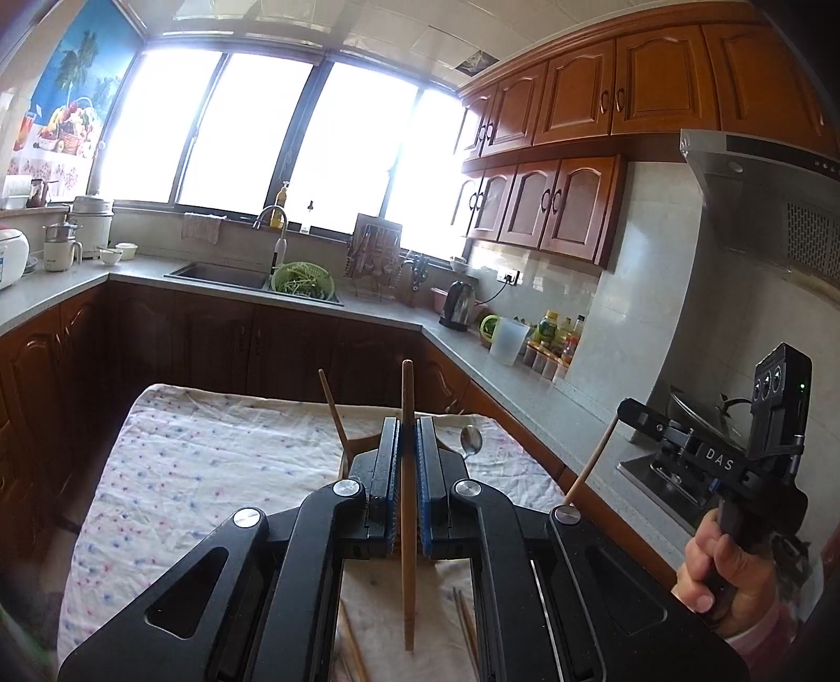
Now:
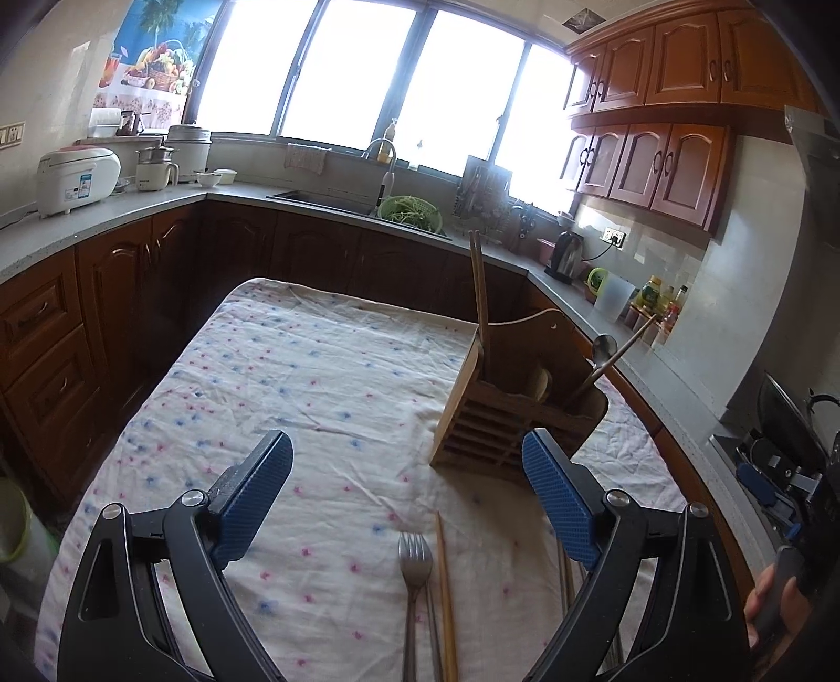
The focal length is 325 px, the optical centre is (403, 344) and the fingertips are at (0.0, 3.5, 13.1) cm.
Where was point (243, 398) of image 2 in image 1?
[161, 516]
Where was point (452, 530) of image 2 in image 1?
[355, 610]
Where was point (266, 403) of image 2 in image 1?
[181, 519]
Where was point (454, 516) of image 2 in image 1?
[355, 598]
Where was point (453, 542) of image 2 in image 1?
[358, 620]
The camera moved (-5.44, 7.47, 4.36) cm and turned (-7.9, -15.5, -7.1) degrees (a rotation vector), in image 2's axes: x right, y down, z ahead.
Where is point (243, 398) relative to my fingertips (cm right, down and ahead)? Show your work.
In image 1: (161, 516)
Lens distortion: too large to triangulate
Depth ≈ 32.7 cm
Right of the camera ≈ -17.9 cm
Down from the camera ≈ 6.0 cm
From the fingertips = (right, down, depth) − fingertips = (-17.9, 6.0, 32.7) − (0.0, 3.5, 13.1) = (-17.9, 2.5, 19.6) cm
Would closing now pinch that exact spot? no
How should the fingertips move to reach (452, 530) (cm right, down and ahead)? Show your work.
In image 1: (355, 610)
Lens distortion: too large to triangulate
Depth ≈ 26.4 cm
Right of the camera ≈ 4.5 cm
Down from the camera ≈ 17.3 cm
From the fingertips = (right, down, depth) − fingertips = (4.5, 17.3, 26.4) − (0.0, 3.5, 13.1) = (4.5, 13.8, 13.3) cm
Would closing now pinch that exact spot? no
